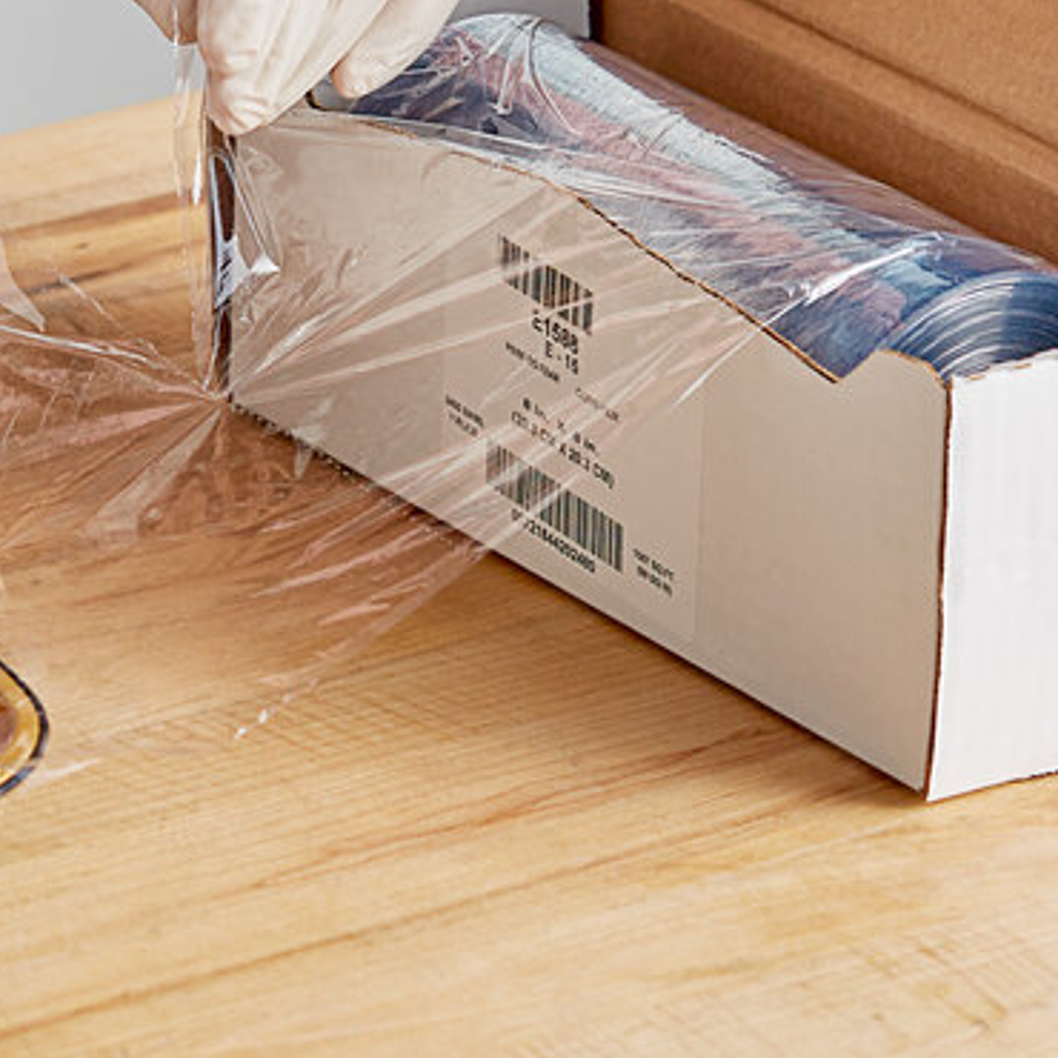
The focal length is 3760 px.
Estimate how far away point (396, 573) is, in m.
1.054
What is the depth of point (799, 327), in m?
0.982
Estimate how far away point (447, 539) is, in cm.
107.1
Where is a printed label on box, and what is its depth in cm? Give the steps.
Pixel: (581, 413)
Edge pixels: (530, 224), (650, 624)
Span in the image = sqrt((650 - 530)**2 + (624 - 224)**2) = 418 px
Physical span ~ 11.7 cm
Depth = focal length * physical span / span in the image = 3760 * 11.7 / 418 = 105.2 cm
